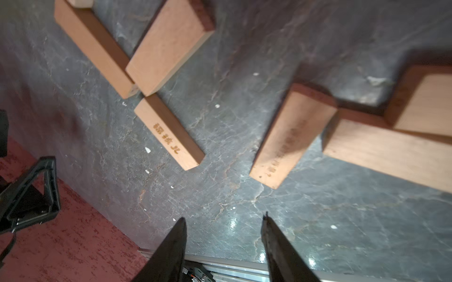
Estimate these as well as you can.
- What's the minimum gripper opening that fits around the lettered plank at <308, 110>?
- 0.026 m
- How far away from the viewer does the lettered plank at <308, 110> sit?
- 0.089 m
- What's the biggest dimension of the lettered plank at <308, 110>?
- 0.077 m
